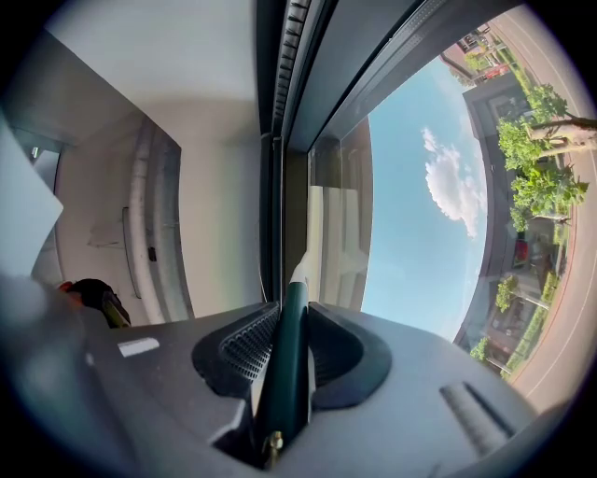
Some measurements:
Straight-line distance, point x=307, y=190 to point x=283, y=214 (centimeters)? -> 9.1
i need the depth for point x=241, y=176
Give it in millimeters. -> 367
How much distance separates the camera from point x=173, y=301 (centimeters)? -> 55.5
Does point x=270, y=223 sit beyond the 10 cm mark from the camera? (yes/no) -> Yes.
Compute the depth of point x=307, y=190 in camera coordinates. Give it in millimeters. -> 317
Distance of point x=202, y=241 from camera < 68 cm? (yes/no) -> Yes.
